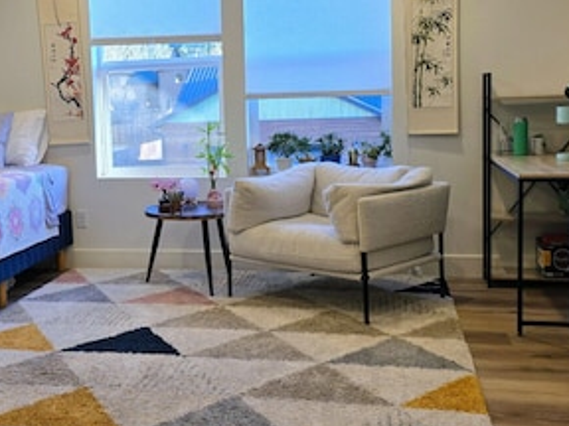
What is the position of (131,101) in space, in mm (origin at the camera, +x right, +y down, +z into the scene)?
(-1043, -760, 5424)

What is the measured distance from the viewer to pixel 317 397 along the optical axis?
10.5ft

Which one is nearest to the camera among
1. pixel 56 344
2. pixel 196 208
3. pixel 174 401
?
pixel 174 401

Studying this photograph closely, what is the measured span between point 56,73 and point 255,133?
1406 mm

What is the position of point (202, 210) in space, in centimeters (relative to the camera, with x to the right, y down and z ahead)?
(-48, -2, 474)

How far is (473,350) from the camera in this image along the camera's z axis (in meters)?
3.79

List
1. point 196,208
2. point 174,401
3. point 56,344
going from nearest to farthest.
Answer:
point 174,401
point 56,344
point 196,208

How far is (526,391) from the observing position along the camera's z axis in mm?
3303

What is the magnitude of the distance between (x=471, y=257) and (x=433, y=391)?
206 centimetres

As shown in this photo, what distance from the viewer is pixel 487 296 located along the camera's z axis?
187 inches

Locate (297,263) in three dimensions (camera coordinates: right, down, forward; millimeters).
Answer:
(58, 263, 4349)

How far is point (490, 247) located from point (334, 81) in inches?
54.9

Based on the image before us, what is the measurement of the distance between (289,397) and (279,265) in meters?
1.32

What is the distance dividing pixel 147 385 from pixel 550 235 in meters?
2.79

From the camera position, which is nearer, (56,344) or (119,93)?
(56,344)

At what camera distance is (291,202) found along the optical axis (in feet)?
15.6

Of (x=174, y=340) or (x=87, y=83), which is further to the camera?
(x=87, y=83)

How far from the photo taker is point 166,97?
5.39m

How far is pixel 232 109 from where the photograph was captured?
5.29 metres

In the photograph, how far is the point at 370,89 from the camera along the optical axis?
17.1 feet

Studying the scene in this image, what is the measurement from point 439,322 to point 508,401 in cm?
102

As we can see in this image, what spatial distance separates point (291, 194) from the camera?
476 centimetres

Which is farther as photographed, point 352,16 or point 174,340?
point 352,16
